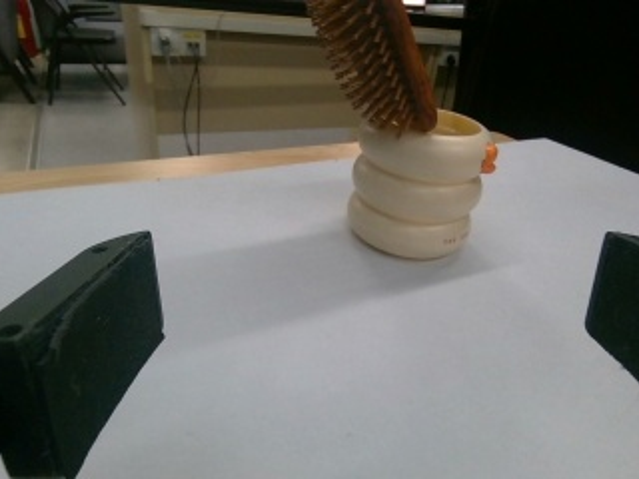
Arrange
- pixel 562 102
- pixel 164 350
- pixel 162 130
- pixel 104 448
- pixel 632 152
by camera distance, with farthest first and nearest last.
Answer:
pixel 162 130 > pixel 562 102 > pixel 632 152 > pixel 164 350 > pixel 104 448

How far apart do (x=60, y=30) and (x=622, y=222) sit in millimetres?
3510

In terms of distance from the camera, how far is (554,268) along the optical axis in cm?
35.5

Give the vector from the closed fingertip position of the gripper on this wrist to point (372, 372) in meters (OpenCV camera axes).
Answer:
(0.018, 0.066, 0.127)

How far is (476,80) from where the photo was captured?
4.815 feet

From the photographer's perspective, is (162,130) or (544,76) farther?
(162,130)

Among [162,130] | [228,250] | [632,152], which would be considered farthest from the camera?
[162,130]

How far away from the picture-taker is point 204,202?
0.392 meters

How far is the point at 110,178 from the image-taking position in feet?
1.502

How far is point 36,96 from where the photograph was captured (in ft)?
9.804

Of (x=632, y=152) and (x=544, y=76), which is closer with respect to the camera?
(x=632, y=152)

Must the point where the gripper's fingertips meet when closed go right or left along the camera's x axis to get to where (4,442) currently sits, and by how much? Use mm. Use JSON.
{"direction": "left", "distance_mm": 54}

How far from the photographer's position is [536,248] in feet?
1.249

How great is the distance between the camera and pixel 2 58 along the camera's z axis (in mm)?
2703

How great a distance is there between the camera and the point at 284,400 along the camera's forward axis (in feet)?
0.719

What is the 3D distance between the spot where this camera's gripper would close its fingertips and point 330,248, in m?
0.233

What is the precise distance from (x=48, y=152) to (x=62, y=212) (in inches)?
87.46

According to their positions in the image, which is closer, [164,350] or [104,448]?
[104,448]

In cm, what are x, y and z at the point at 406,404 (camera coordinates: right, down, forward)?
(4.5, 8.6, 22.4)

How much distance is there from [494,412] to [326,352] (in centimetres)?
9.5

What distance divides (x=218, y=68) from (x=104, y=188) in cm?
123.7

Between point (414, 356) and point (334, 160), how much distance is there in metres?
0.353

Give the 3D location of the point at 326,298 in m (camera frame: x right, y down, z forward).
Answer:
(0.005, 0.040, 0.293)

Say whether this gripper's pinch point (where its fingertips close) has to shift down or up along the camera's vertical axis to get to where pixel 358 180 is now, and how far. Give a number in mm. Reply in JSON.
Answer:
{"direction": "up", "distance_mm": 53}

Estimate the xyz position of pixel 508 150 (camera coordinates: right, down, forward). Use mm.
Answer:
(268, -126, 607)

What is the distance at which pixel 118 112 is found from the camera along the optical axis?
284.2cm

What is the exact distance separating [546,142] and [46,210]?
660mm
